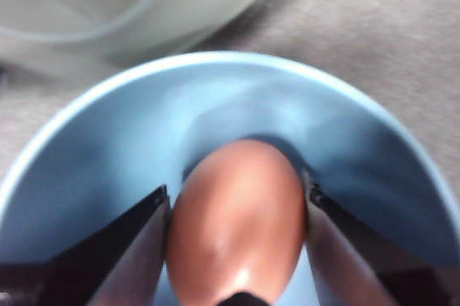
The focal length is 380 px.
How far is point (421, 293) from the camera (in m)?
0.066
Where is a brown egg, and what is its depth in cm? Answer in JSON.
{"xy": [236, 230], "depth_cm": 10.3}
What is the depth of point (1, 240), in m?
0.095
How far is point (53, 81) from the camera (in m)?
0.150
